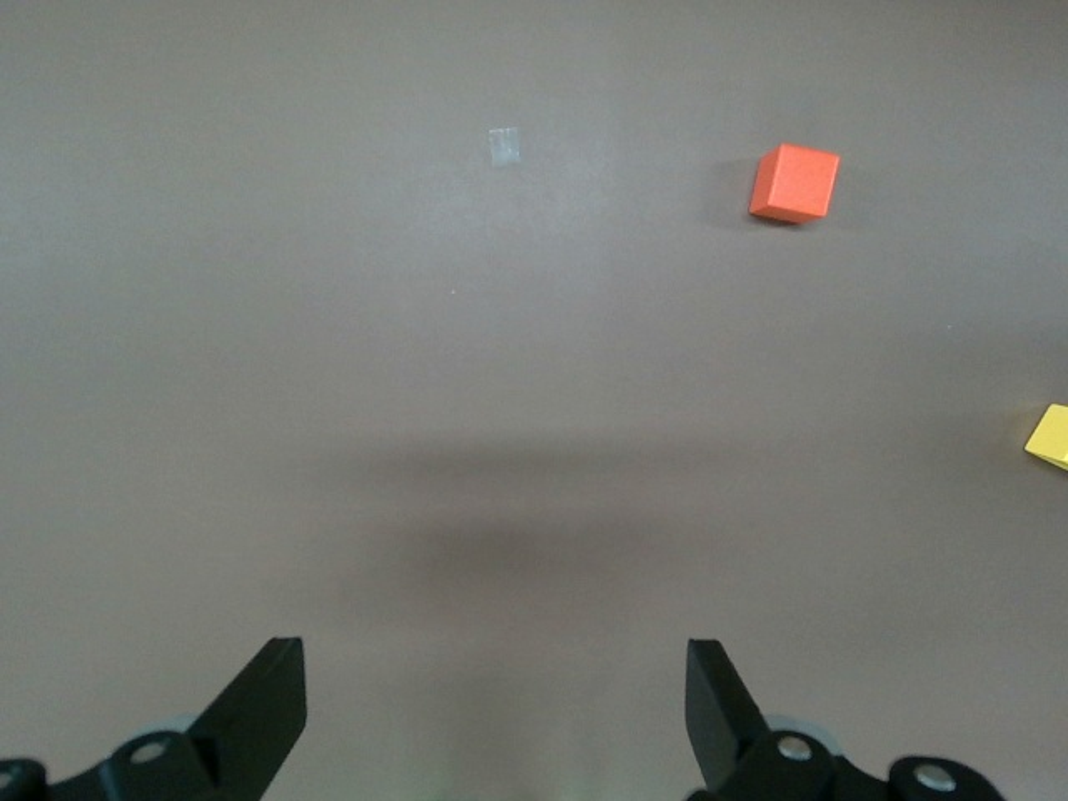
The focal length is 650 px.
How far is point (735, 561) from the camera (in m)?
0.620
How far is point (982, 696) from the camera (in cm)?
65.0
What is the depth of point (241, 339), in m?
0.576
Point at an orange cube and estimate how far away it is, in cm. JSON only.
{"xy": [795, 176], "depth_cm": 51.9}
